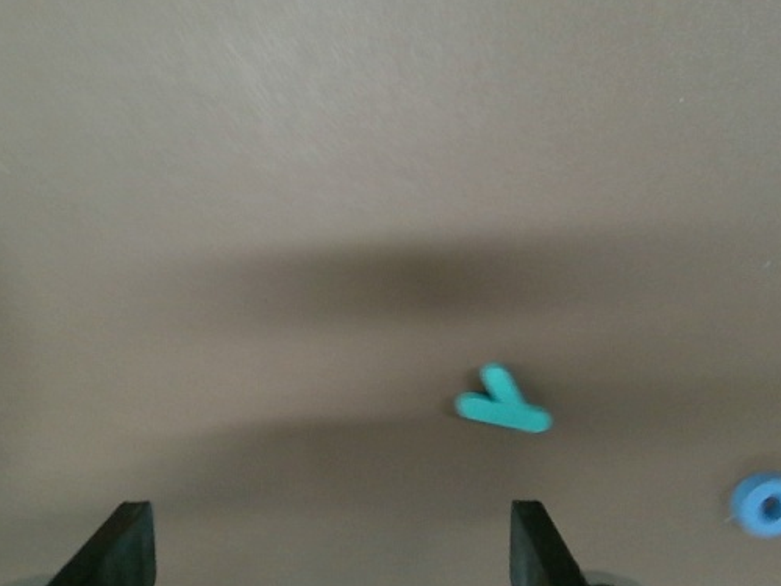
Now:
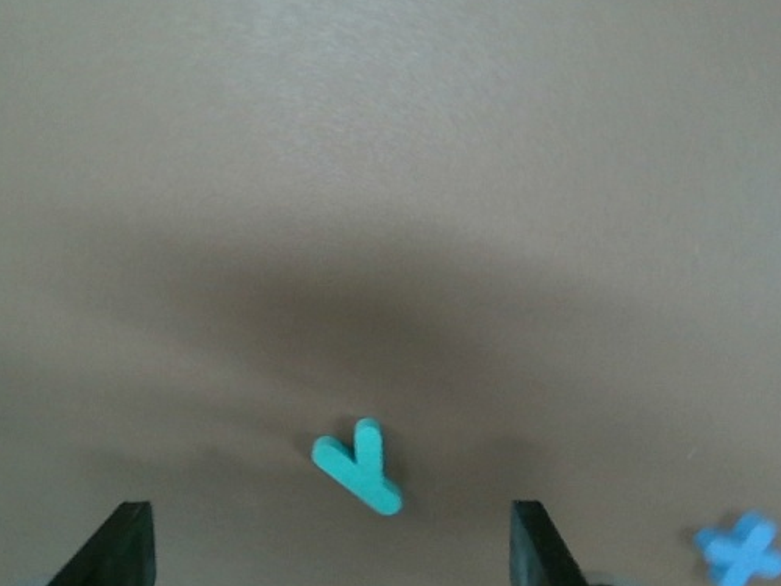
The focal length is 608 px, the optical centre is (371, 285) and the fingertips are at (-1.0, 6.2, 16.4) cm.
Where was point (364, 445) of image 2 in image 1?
[498, 385]
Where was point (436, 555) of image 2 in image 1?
[600, 447]
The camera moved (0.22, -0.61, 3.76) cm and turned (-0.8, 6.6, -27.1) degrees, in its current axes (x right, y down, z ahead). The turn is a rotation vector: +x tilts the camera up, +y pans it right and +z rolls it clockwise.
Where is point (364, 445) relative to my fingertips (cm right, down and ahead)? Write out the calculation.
Match in image 1: (498, 385)
Lens distortion: small
Corrected for the turn = (498, 385) rotated by (0.8, -6.6, 27.1) degrees = (372, 405)
Parallax in y = 405 − 445 = -40 px
Pixels from centre = 405 − 285 = 120 px
Depth = (focal length × move down − pixels from centre × move ahead) / parallax = (608 × (-0.61) − 120 × 3.76) / (-40) = (-370.88 − 451.2) / (-40) = -822.08 / (-40) = 20.6 cm
Right of the camera = (x − centre x) × depth / focal length = (364 − 371) × 20.6 / 608 = -0.2 cm
Down from the camera = (y − centre y) × depth / focal length = (445 − 285) × 20.6 / 608 = 5.4 cm
From the fingertips = (right, down, depth) − fingertips = (-0.2, 5.4, 20.6) − (-1.0, 6.2, 16.4) = (0.8, -0.8, 4.2) cm
Between the fingers? no
